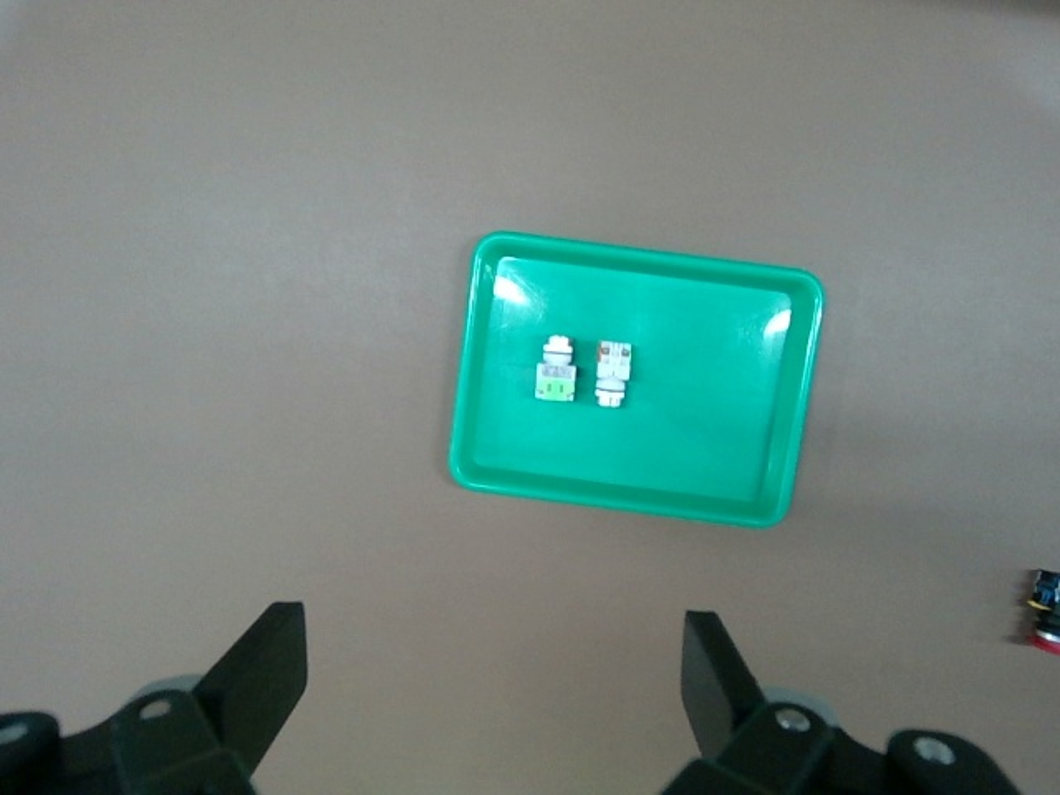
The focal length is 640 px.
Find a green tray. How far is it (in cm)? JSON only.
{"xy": [701, 439], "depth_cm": 64.9}
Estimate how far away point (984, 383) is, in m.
0.637
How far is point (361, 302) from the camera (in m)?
0.644
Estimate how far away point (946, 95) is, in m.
0.608
